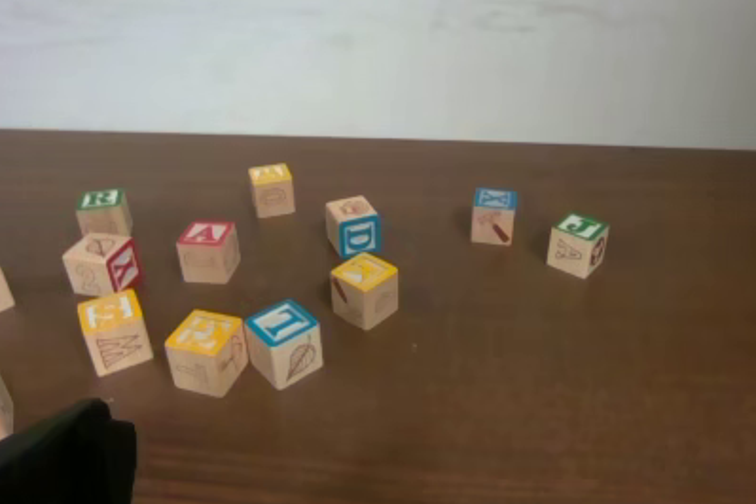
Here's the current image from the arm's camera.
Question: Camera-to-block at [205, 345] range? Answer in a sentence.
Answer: The camera is 321 mm from the block at [205, 345].

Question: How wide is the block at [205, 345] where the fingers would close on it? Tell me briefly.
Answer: Approximately 44 mm.

